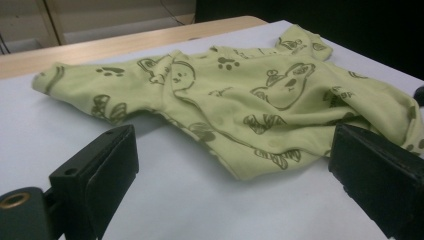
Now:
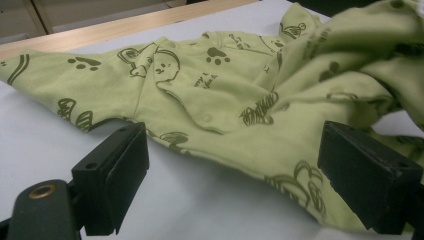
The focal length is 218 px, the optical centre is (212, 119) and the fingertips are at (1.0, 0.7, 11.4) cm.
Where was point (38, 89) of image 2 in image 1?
[74, 91]
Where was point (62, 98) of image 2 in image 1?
[97, 95]
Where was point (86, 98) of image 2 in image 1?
[117, 95]
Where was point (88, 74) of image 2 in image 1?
[115, 79]
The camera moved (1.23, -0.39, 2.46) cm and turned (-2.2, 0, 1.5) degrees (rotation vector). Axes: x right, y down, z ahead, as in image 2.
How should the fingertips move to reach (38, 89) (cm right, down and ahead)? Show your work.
In image 1: (74, 91)
Lens distortion: small
With the camera's turn undone = (74, 91) rotated by (2.2, 0, -1.5) degrees = (72, 86)
Disparity in x = 72 - 38 = 34 px
Pixels from centre = 72 - 212 = -140 px
Depth = (focal length * move right - pixels from centre * move ahead) / disparity = (218 * 1.23 - (-140) * 2.46) / 34 = (268.14 - (-344.4)) / 34 = 612.54 / 34 = 18.0 cm
Right of the camera ≈ -14.6 cm
Down from the camera ≈ -2.5 cm
Offset = (right, down, depth) - fingertips = (-14.6, -2.5, 18.0) - (1.0, 0.7, 11.4) = (-15.6, -3.2, 6.6) cm
Between the fingers? no
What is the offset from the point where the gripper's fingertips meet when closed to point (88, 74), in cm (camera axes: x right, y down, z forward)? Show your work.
In image 1: (115, 79)
Lens distortion: small
With the camera's turn undone = (115, 79) rotated by (2.2, 0, -1.5) degrees = (113, 73)
Disparity in x = 113 - 88 = 25 px
Pixels from centre = 113 - 212 = -99 px
Depth = (focal length * move right - pixels from centre * move ahead) / disparity = (218 * 1.23 - (-99) * 2.46) / 25 = (268.14 - (-243.54)) / 25 = 511.68 / 25 = 20.5 cm
Right of the camera ≈ -11.8 cm
Down from the camera ≈ -4.3 cm
Offset = (right, down, depth) - fingertips = (-11.8, -4.3, 20.5) - (1.0, 0.7, 11.4) = (-12.8, -5.0, 9.1) cm
Between the fingers? no
